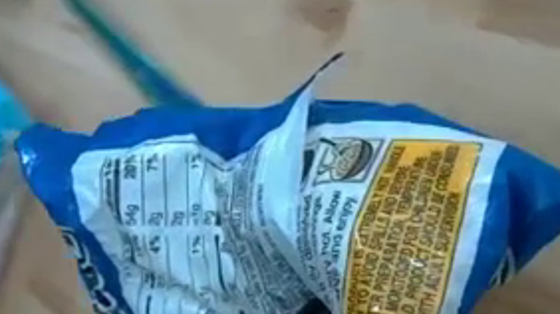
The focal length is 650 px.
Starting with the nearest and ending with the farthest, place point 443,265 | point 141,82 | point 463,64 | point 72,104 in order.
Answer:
point 443,265 → point 463,64 → point 141,82 → point 72,104

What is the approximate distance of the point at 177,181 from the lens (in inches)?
4.68

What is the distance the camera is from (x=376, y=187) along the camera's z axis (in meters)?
0.10

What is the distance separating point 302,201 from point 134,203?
0.04 meters

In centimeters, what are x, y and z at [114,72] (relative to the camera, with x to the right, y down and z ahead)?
(-5.8, -2.9, 23.8)

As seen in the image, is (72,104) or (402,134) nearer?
(402,134)

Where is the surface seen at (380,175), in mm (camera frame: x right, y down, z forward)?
(15, 3, 97)

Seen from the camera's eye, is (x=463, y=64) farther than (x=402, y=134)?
Yes

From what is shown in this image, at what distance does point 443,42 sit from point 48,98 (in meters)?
0.17

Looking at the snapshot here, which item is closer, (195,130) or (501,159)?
(501,159)

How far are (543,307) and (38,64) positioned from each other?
21.9 centimetres

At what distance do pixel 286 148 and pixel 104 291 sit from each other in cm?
5.0

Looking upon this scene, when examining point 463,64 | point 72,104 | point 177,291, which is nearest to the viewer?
point 177,291

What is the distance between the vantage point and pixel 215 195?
4.53 inches

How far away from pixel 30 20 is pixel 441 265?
9.40 inches

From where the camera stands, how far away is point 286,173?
10.4cm

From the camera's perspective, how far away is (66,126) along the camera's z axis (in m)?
0.26

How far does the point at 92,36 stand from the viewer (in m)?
0.25

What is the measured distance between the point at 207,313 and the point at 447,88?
0.08 m

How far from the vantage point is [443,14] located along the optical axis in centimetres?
15.4

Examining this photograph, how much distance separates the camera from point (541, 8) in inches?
5.43

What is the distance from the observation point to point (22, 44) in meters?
0.28

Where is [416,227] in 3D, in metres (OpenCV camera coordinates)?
(0.019, 0.010, 0.091)
